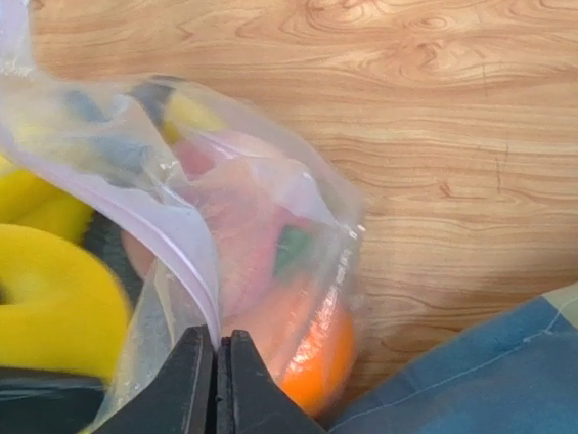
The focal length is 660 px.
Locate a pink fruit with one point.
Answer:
[242, 218]

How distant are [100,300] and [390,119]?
0.243 metres

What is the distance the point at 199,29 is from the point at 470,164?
168mm

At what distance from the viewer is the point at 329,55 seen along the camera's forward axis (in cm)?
38.1

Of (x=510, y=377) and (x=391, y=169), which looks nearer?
(x=510, y=377)

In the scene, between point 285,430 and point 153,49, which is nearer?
point 285,430

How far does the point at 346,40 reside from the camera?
382mm

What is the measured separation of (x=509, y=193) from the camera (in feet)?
1.236

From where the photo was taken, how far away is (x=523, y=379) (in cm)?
27.3

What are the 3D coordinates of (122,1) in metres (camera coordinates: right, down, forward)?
(-0.097, -0.124, 0.381)

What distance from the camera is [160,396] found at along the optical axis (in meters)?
0.099

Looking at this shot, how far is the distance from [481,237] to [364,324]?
79 mm

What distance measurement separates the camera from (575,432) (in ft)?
0.783

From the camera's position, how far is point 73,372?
0.159 metres

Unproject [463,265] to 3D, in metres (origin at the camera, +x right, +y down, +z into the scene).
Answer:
(0.094, 0.027, 0.373)

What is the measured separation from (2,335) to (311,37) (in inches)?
10.75

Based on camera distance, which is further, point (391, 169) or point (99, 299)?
point (391, 169)

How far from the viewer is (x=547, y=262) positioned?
1.228ft
